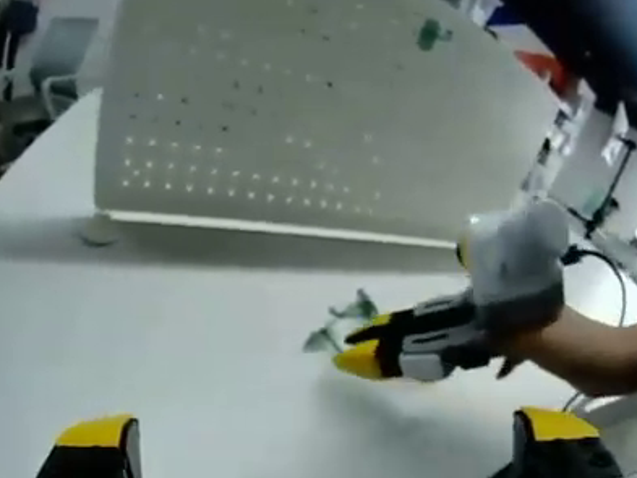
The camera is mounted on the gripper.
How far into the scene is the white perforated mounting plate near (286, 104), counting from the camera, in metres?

0.365 m

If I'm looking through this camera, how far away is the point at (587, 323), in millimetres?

169 mm

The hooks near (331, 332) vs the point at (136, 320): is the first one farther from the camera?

yes

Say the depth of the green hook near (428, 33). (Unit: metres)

0.365 m

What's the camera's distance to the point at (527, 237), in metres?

0.172 m

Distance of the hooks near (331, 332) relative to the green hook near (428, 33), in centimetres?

37.8 cm

